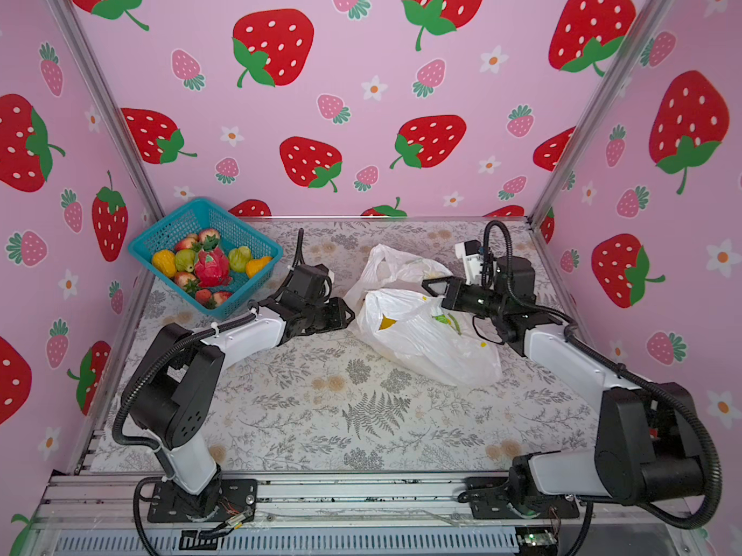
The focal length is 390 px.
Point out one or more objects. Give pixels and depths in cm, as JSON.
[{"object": "yellow fake lemon", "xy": [165, 260], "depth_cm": 106.7}, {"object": "aluminium base rail frame", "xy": [438, 514], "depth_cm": 74.5}, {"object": "red fake apple", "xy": [184, 244], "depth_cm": 111.0}, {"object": "small red fake strawberry", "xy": [188, 281], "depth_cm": 102.4}]
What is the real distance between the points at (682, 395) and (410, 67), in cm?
79.6
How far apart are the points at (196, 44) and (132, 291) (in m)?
0.670
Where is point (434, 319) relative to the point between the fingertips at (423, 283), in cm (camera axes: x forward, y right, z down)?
-6.3, 0.8, 6.9
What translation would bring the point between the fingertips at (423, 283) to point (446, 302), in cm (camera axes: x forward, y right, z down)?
-8.9, 2.4, 3.1
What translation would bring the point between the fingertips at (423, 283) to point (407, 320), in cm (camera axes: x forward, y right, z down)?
-9.0, -5.3, 6.7
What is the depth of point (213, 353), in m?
0.489
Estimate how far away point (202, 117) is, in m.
1.005
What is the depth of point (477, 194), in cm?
120.8
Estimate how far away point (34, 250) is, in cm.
74.0
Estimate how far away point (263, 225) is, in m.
1.220
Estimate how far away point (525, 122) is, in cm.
102.9
